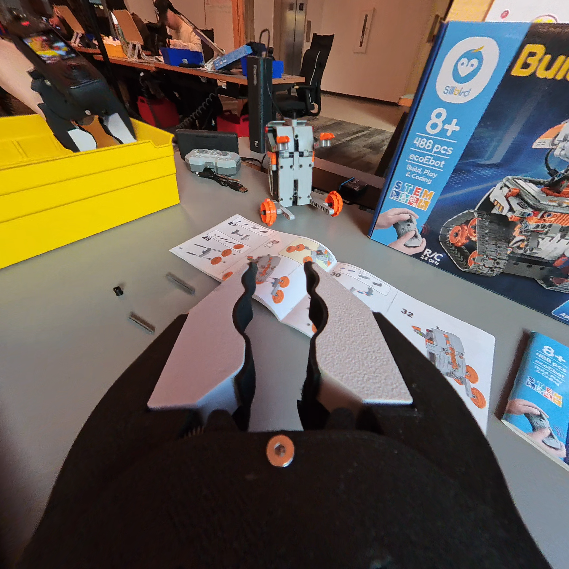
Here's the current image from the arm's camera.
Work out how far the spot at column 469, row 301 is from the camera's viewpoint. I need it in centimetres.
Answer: 28.2 centimetres
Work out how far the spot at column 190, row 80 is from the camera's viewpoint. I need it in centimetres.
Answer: 212.3 centimetres
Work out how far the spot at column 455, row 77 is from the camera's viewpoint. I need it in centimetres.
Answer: 22.0 centimetres
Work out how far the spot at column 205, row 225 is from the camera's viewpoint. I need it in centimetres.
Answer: 36.4 centimetres
